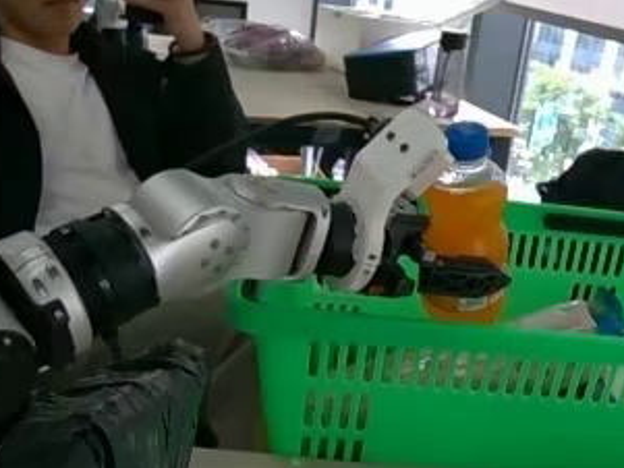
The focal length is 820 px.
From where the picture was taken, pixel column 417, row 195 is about 48.7 cm away.
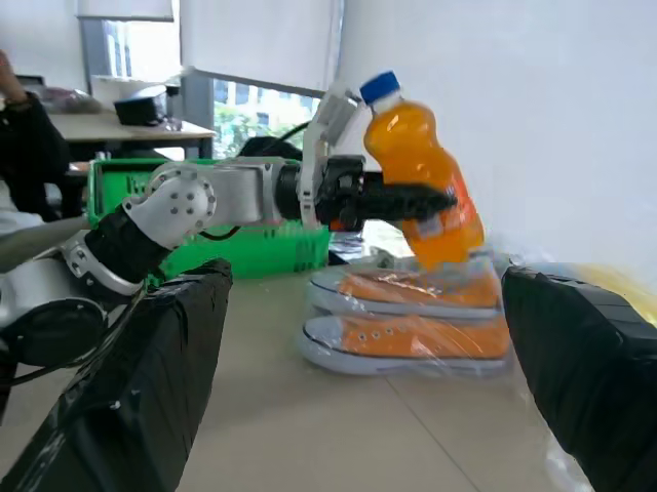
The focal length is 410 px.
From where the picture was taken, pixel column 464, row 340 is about 47.8 cm away.
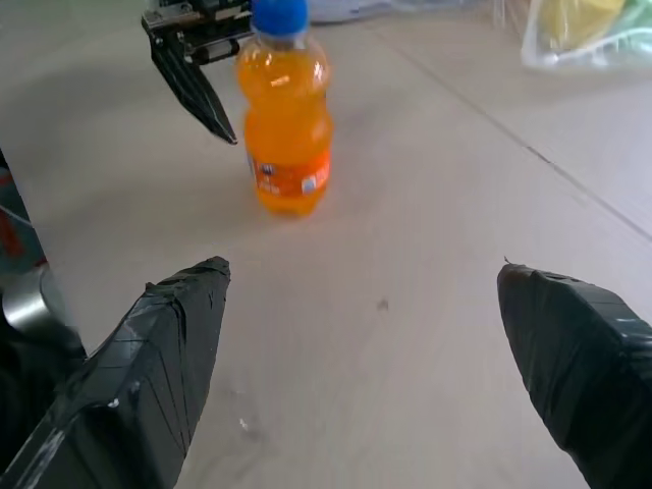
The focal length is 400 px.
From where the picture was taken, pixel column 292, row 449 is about 22.2 cm away.
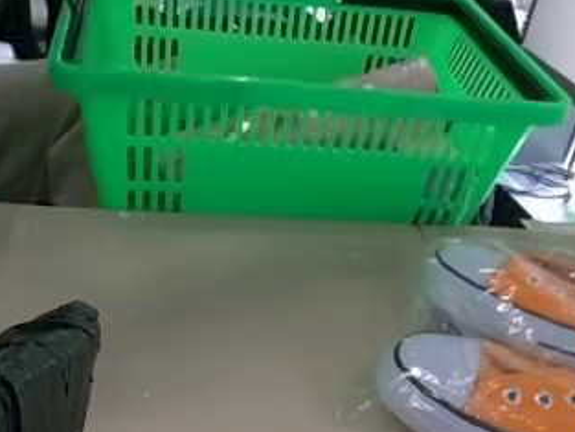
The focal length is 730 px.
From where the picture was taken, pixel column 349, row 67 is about 82.6 cm away.
